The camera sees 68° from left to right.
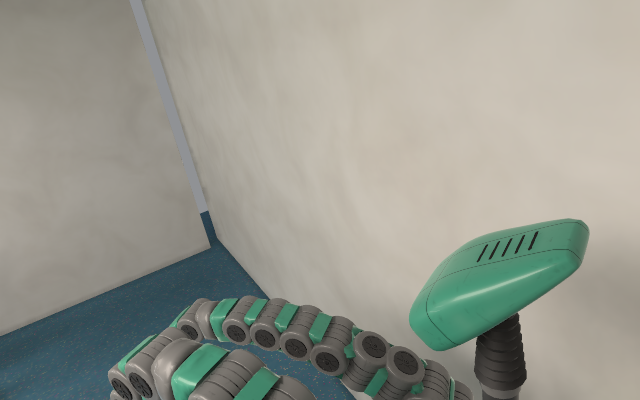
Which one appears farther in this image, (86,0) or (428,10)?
(86,0)

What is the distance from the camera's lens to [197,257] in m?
4.014

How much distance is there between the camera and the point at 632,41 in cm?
67.2

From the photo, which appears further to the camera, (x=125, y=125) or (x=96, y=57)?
(x=125, y=125)

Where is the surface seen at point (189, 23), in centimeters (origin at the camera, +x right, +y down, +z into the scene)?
(-70.2, -95.0, 255.8)

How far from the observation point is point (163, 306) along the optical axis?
3459 millimetres

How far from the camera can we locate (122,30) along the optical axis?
329.5 centimetres

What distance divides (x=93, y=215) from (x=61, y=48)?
1.195 meters

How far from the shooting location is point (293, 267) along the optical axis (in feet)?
8.294

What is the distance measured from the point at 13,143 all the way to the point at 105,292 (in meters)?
1.311

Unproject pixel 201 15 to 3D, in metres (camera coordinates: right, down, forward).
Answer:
(-0.580, -0.903, 2.328)

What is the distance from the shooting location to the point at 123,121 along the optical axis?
3.473 meters

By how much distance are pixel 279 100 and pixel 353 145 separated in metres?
0.515

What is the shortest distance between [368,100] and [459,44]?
0.391m

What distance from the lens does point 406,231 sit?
139.2 centimetres

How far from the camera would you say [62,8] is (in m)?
3.088

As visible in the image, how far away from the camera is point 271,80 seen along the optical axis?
1860 millimetres

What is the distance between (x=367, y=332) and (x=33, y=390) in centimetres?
275.7

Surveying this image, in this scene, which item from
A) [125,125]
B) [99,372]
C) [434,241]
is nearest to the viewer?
[434,241]

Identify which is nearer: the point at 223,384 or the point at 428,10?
the point at 223,384

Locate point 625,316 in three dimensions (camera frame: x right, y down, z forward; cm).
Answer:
(54.4, 20.8, 84.7)

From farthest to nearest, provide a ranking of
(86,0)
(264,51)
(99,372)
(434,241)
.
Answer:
(86,0), (99,372), (264,51), (434,241)

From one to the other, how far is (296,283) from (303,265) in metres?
0.263
